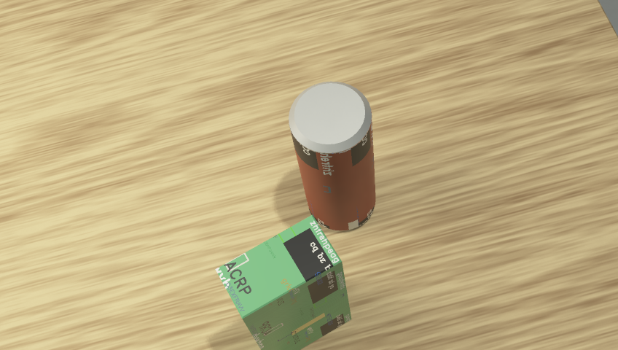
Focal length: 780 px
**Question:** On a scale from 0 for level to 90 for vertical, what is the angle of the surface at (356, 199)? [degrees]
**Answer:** 90

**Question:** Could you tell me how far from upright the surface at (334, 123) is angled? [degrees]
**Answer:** 90

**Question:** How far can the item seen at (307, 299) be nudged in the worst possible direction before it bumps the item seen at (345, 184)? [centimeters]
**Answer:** 3.8

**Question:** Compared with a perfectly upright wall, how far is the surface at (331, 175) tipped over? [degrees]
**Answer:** 0

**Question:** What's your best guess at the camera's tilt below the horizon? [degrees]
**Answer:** 63

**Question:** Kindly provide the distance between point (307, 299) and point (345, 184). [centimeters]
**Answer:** 8.7

